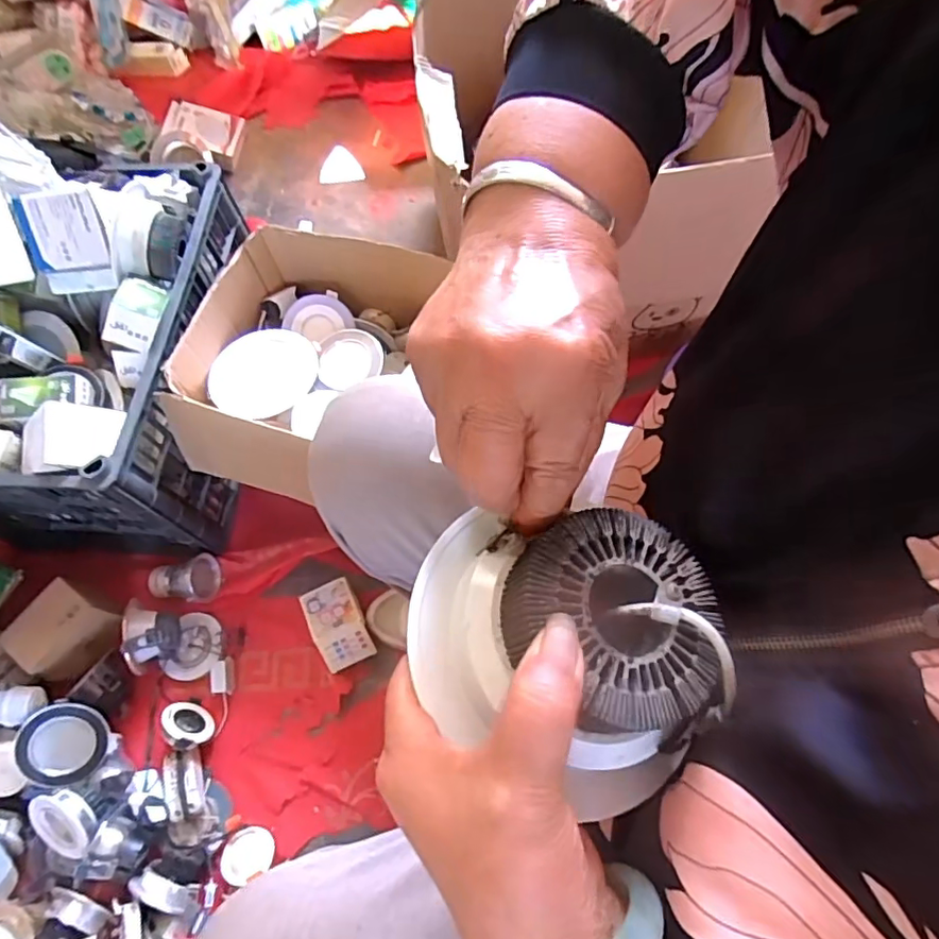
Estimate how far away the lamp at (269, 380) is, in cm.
78.1
